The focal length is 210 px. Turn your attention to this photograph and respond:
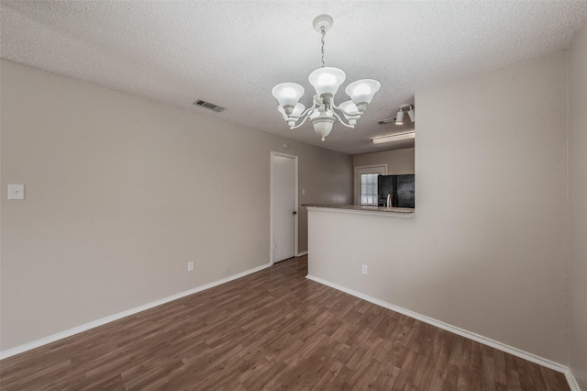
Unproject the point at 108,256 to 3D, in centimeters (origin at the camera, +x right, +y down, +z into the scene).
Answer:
(-195, 64, 224)

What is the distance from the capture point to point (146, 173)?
8.16ft

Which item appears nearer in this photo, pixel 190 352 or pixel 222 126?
pixel 190 352

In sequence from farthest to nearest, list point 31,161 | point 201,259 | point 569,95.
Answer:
point 201,259, point 31,161, point 569,95

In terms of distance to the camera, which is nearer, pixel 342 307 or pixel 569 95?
pixel 569 95

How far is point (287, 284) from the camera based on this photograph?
3.14 metres

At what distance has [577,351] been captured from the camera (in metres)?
1.45

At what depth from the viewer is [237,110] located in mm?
2838

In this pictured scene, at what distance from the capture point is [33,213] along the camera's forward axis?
6.11 ft

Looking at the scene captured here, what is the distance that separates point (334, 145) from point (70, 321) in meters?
4.78

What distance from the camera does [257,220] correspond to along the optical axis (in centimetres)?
368

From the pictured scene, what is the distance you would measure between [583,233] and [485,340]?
1.18 metres

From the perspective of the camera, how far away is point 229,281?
3238mm

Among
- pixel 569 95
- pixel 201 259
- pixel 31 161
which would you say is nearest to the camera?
pixel 569 95

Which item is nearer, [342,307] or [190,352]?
[190,352]

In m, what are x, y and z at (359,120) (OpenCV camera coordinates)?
(0.99, -1.13, 3.22)

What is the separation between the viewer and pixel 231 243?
131 inches

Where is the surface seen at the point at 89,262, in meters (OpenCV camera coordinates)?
(-2.04, 0.67, 2.13)

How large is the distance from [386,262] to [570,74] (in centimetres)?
215

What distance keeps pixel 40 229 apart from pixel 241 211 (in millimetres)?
2104

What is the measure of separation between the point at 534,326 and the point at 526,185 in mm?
1131

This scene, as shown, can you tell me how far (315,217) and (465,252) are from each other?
185cm

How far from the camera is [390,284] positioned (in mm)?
2500
